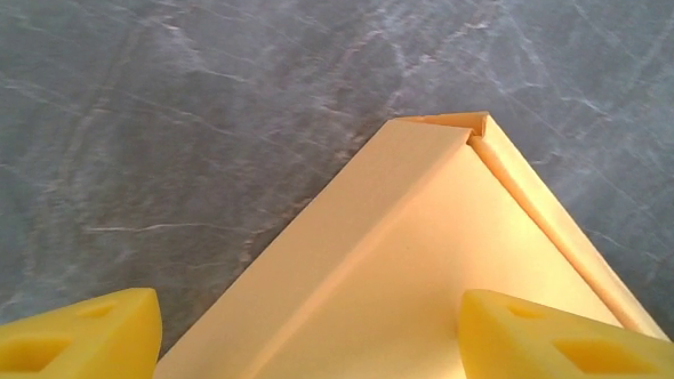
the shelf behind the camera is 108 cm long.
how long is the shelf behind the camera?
108 cm
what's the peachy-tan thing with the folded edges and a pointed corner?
it looks like a cardboard box or tray with folded sides.
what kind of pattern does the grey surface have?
pale, marble-like veins
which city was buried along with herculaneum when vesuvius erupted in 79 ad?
pompeii
How far apart are the fingertips and the box at pixel (x=400, y=258) (centimeters)? No need to be exact.
2cm
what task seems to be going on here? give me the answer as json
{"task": "reaching toward or handling a folded cardboard box"}
